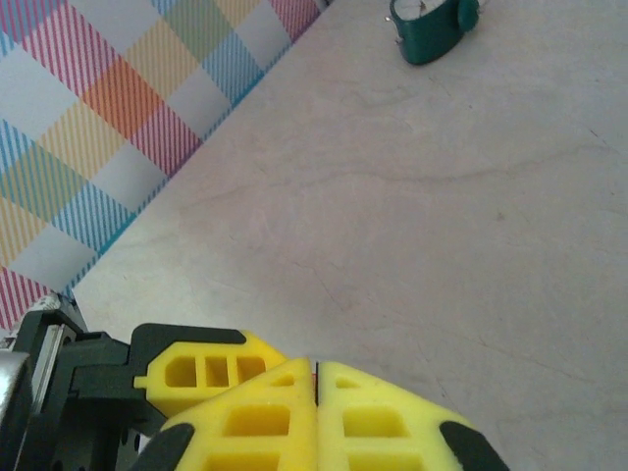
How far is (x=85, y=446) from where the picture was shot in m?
0.118

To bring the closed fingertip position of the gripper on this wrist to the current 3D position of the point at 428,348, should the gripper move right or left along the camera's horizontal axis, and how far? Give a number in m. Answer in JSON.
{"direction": "right", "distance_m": 0.084}

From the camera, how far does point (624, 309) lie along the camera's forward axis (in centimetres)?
23.1

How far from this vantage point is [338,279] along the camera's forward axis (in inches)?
13.83

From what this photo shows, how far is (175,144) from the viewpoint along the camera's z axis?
0.661 m

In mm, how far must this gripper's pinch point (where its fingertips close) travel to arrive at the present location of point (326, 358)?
229

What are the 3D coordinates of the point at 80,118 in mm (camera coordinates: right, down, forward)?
(-335, -174, 560)

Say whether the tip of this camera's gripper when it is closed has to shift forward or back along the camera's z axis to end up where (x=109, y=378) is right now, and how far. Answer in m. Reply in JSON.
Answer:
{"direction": "forward", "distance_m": 0.027}

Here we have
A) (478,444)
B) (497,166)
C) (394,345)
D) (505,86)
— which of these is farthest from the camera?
(505,86)

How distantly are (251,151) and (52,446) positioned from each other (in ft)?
1.570

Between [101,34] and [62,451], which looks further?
[101,34]

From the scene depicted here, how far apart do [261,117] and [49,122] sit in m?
0.298

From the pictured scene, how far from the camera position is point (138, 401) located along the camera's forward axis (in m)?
0.120

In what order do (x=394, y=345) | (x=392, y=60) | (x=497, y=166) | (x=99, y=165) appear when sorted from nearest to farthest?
(x=394, y=345) < (x=497, y=166) < (x=392, y=60) < (x=99, y=165)

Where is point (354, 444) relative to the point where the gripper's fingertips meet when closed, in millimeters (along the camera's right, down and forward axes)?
(5, -3, -34)

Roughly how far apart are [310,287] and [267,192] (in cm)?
16.2

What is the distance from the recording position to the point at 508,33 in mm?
417

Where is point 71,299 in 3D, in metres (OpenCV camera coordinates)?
(-0.354, 0.094, 0.569)

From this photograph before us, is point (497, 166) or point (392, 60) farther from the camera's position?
point (392, 60)

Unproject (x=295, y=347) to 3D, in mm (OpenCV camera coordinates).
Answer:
(-12, 96, 333)

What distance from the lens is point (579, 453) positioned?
0.678ft

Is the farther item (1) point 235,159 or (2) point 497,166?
(1) point 235,159

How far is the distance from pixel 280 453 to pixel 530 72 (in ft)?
1.407

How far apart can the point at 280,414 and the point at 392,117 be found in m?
0.415

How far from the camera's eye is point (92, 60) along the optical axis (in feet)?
1.789

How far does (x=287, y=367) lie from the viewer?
0.085 m

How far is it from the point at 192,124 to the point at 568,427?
0.647m
